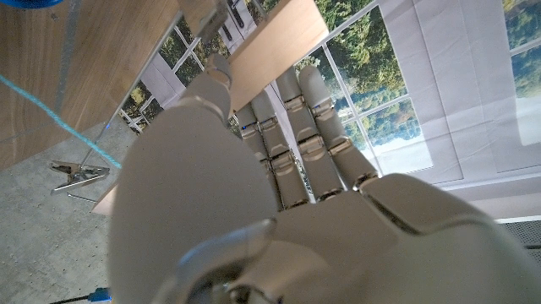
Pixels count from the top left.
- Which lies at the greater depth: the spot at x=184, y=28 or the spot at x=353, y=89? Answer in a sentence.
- The spot at x=184, y=28 sits farther back.
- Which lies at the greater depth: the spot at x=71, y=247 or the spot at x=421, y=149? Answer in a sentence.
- The spot at x=71, y=247 sits farther back.
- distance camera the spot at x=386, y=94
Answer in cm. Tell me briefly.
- Depth: 45.0 cm.
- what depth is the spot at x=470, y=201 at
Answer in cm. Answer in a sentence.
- It's roughly 51.4 cm from the lens.
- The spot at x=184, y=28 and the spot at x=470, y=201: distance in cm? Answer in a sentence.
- It comes to 91.5 cm.
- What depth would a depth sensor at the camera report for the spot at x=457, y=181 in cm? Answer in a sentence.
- The depth is 49.7 cm.
